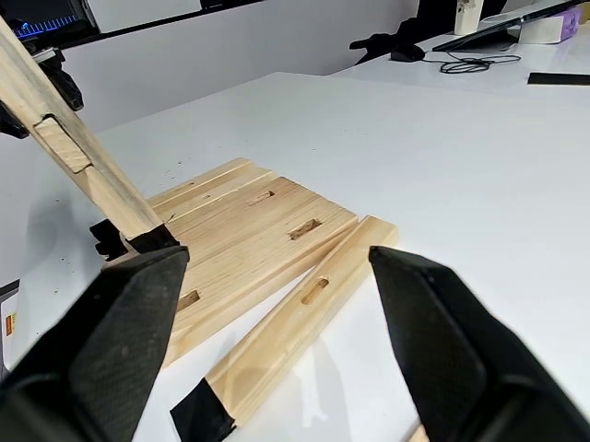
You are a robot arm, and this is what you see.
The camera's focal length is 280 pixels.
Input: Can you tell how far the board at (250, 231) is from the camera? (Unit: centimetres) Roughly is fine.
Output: around 29 cm
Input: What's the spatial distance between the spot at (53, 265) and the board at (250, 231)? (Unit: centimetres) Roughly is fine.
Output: around 25 cm
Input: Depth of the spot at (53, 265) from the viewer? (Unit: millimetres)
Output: around 341 mm
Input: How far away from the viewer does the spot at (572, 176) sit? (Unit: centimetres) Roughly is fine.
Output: around 29 cm
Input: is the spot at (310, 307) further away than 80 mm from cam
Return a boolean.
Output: true
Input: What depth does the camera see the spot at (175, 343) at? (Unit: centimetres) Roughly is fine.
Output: around 21 cm
